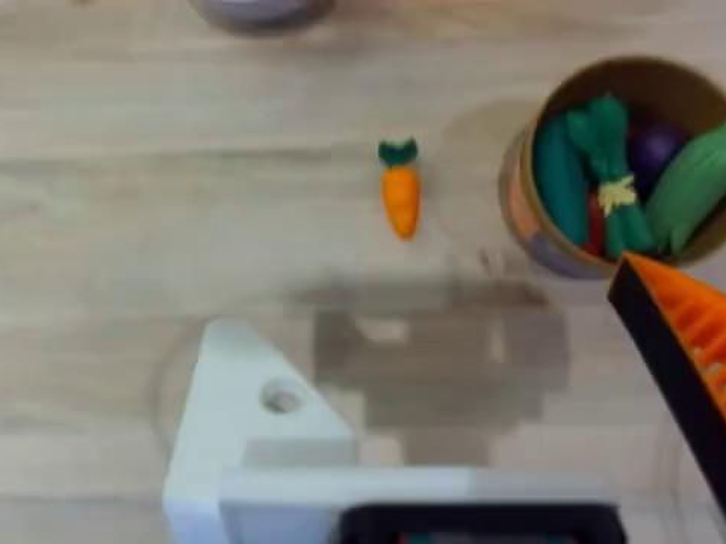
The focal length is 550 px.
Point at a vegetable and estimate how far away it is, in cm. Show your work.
Pixel: (699, 176)
Endpoints: (673, 162), (721, 199)
Size in pixels = √((721 − 673)² + (199 − 162)²) = 61 px
Actual size ≈ 3.7 cm
Distance = focal length × actual size / size in pixels = 550 × 3.7 / 61 = 33.4 cm
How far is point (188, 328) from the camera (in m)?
0.440
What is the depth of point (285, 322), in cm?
43.7
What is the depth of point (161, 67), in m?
0.497
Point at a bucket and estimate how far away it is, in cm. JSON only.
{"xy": [663, 89], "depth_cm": 38.2}
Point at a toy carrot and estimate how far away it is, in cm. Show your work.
Pixel: (397, 153)
Endpoints: (397, 144), (406, 238)
Size in pixels = √((406 − 397)² + (238 − 144)²) = 94 px
Actual size ≈ 7.4 cm
Distance = focal length × actual size / size in pixels = 550 × 7.4 / 94 = 43.3 cm
